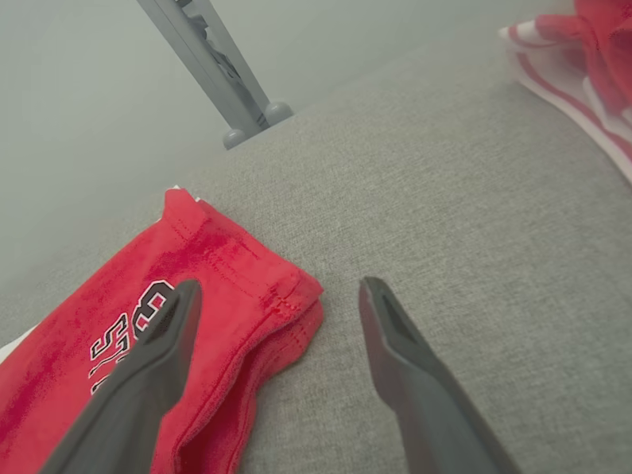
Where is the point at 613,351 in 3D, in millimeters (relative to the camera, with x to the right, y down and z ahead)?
(82, 32, 114)

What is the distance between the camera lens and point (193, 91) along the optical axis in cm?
55.5

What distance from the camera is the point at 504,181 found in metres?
0.17

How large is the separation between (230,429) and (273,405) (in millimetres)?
18

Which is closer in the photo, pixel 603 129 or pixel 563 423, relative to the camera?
pixel 563 423

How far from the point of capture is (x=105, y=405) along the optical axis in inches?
2.52

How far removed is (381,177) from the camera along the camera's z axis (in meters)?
0.20

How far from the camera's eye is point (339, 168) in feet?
0.72

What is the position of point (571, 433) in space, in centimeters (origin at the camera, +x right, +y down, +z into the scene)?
(6.7, 5.2, 10.6)

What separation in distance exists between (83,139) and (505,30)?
59.6 cm

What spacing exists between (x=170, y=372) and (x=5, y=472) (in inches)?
6.35

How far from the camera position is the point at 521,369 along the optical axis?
0.12m

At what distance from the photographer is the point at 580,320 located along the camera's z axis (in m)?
0.12

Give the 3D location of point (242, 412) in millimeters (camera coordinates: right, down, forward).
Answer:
(-27, 65, 140)

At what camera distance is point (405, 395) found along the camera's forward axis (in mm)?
75

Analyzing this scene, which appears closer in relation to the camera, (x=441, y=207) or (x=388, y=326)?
(x=388, y=326)

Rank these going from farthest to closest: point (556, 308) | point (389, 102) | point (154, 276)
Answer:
point (389, 102) > point (154, 276) > point (556, 308)

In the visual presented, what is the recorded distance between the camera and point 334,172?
22.0cm

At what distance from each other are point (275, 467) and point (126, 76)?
555 millimetres

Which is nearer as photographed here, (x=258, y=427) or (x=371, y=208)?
(x=258, y=427)

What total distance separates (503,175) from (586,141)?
0.03 metres

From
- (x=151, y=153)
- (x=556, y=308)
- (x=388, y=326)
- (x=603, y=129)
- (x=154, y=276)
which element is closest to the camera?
(x=388, y=326)

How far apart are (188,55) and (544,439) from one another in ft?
1.84
